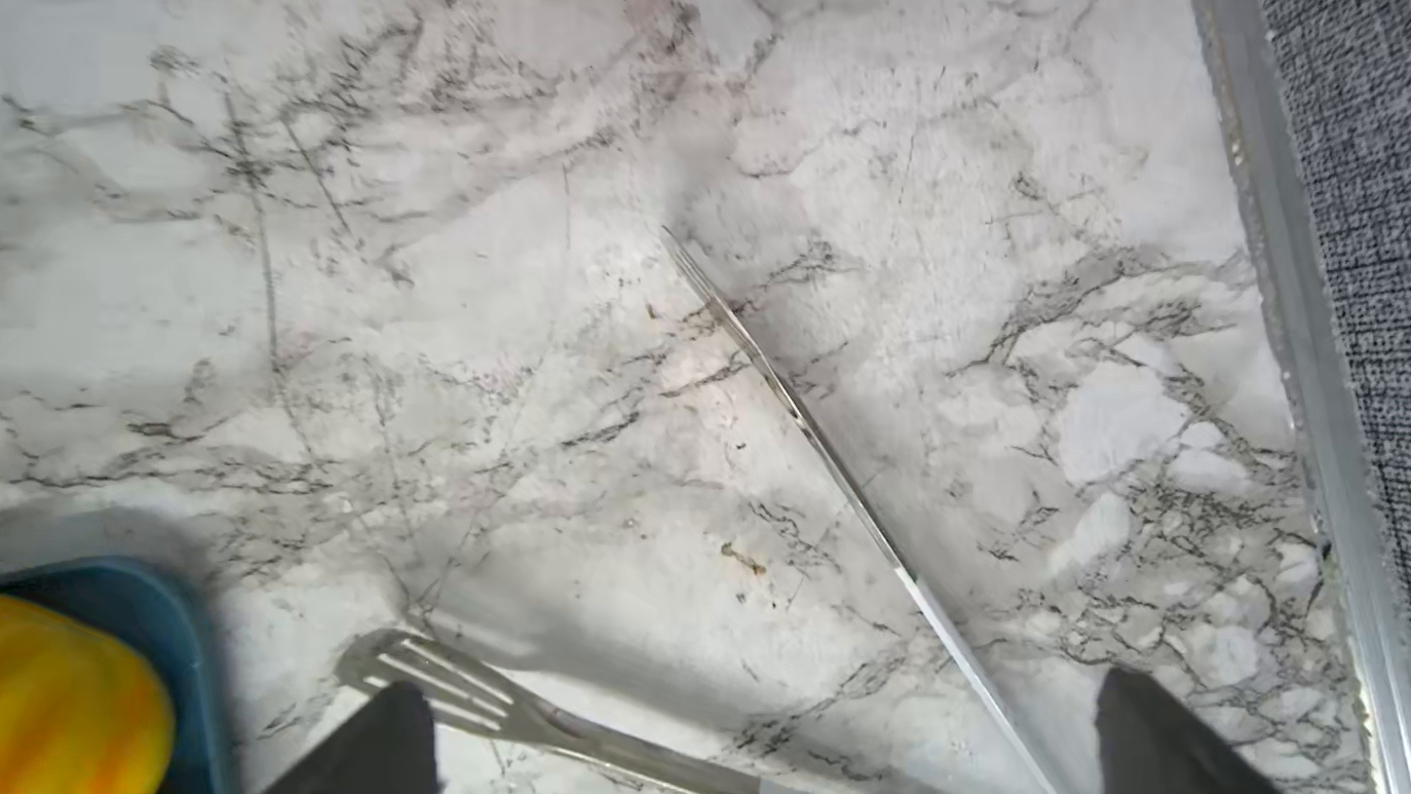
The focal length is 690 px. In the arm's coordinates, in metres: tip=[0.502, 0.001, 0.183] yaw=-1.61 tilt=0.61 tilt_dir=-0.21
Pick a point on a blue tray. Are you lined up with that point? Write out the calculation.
Blue tray: at (116, 595)
Spot straight below the gripper: (717, 544)
Offset right in the picture ≈ -0.206 m
Offset up in the picture ≈ -0.015 m
Picture right, in the arm's axes = (cos(yaw), sin(yaw)) = (cos(-1.61), sin(-1.61)) = (-0.039, -0.999)
Picture up, in the arm's axes = (-sin(yaw), cos(yaw)) = (0.999, -0.039)
Move = offset right × picture right + offset up × picture up = -0.206 × (-0.039, -0.999) + (-0.015) × (0.999, -0.039) = (-0.007, 0.206) m
New position = tip + move = (0.502, 0.001) + (-0.007, 0.206) = (0.495, 0.207) m
Distance to move = √((-0.007)² + 0.206²) = 0.206 m
Lined up (within 0.02 m)? 0.206 ≥ 0.02, so no
